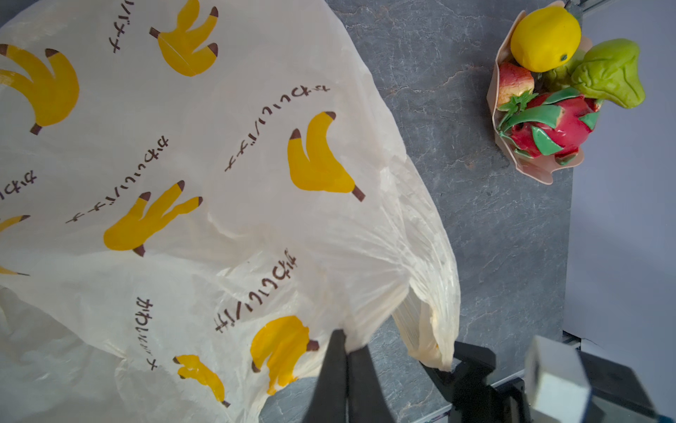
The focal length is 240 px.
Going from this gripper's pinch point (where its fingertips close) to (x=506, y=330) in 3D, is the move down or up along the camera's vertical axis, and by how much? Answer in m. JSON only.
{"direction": "down", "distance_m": 0.177}

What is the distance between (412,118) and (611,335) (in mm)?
652

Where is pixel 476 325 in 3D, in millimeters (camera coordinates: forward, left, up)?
(442, -252, -204)

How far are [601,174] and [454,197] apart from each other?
38.0cm

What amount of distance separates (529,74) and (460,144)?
117 mm

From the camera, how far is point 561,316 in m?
0.546

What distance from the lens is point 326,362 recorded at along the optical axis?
2.96 inches

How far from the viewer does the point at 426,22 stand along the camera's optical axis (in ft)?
1.165

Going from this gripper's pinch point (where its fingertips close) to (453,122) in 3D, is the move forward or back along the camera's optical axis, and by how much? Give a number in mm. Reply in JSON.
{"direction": "forward", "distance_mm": 293}

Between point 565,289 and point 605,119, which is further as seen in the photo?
point 565,289

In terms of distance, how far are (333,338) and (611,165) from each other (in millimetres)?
708

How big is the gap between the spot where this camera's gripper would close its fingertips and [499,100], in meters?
0.392

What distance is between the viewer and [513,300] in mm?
477

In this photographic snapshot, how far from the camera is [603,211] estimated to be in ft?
1.652

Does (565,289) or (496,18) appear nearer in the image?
(496,18)

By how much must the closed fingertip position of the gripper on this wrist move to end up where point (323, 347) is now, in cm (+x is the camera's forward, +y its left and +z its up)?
(1.6, 0.7, -0.9)

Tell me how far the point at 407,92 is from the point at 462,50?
5.03 inches

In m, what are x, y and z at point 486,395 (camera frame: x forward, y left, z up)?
(0.217, -0.132, -0.160)

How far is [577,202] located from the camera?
53.0cm

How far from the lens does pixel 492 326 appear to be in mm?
458

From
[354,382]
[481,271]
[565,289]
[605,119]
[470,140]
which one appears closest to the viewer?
[354,382]

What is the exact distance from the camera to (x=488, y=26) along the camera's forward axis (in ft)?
1.312

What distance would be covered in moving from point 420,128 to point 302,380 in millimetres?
378

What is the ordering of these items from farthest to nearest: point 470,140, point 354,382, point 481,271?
point 481,271, point 470,140, point 354,382

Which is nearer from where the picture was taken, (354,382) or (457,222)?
(354,382)

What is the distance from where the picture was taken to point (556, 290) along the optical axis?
53.2cm

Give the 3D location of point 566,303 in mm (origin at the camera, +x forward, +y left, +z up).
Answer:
(570, -541, -214)
